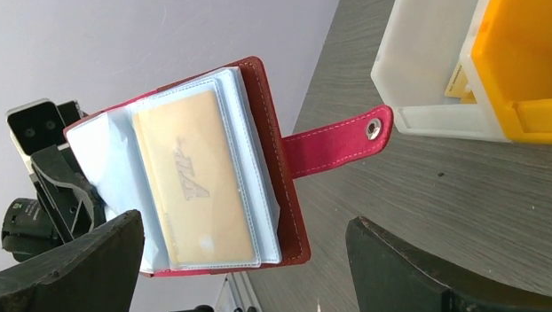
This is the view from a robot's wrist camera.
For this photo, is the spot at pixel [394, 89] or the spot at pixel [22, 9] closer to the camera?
spot at pixel [394, 89]
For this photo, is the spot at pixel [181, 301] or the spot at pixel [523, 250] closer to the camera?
spot at pixel [523, 250]
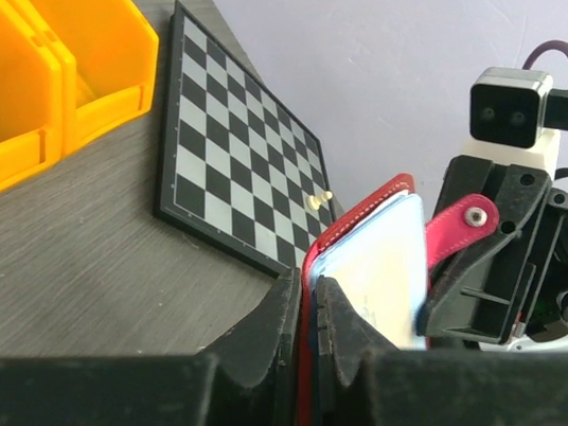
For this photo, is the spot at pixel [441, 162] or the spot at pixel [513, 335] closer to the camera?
spot at pixel [513, 335]
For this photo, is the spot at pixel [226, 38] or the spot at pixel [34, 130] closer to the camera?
spot at pixel [34, 130]
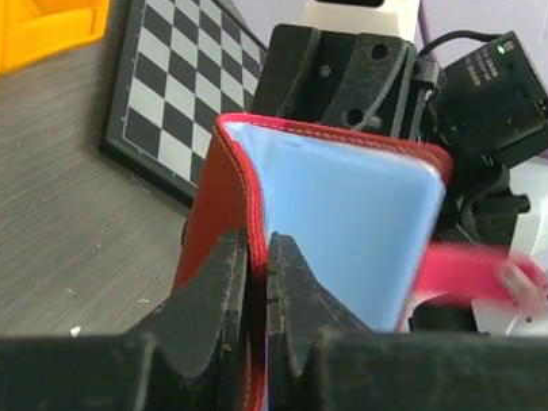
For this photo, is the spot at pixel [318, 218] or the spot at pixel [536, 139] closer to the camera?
spot at pixel [318, 218]
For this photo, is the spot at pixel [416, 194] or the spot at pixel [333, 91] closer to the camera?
spot at pixel [416, 194]
